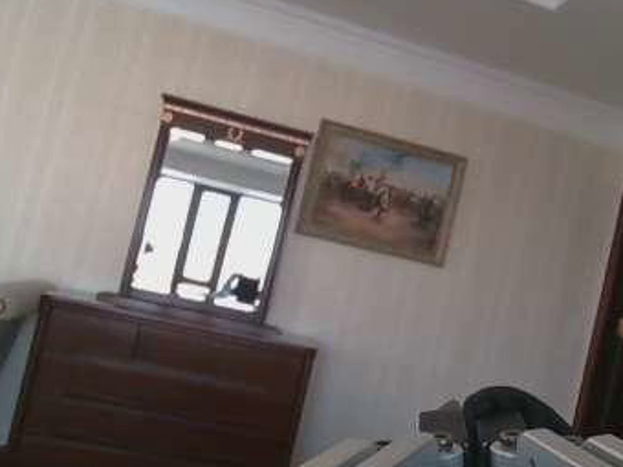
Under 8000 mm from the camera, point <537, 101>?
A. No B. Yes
B
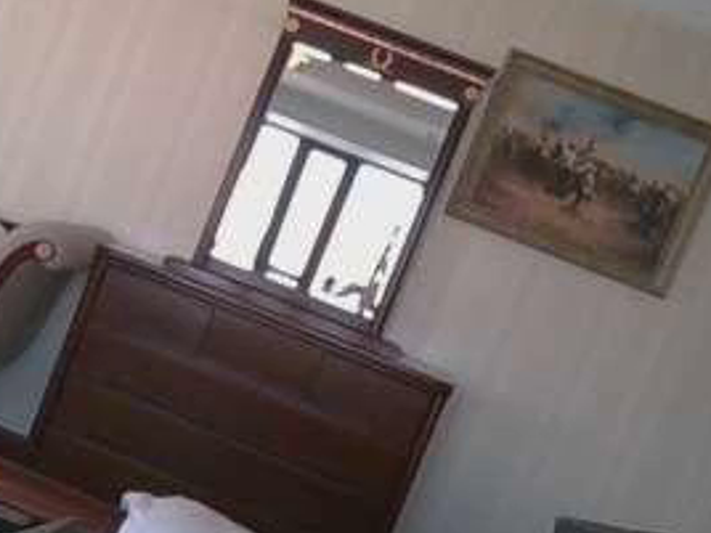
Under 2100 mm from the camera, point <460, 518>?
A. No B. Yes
A
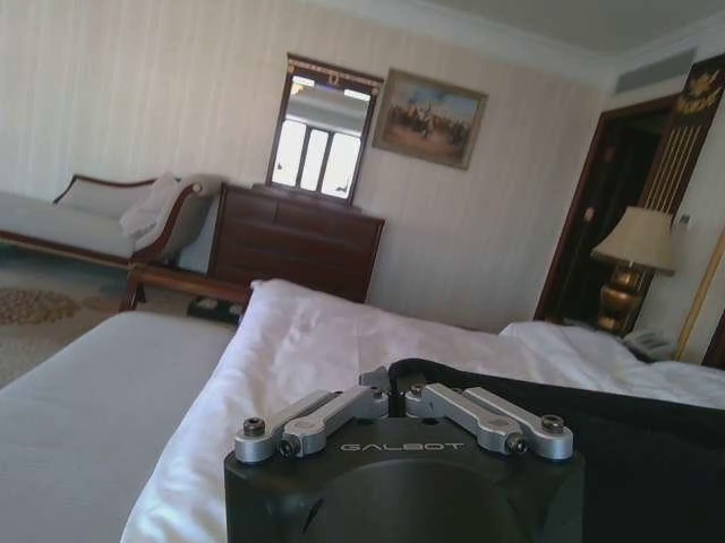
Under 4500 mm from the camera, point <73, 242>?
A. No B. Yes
B
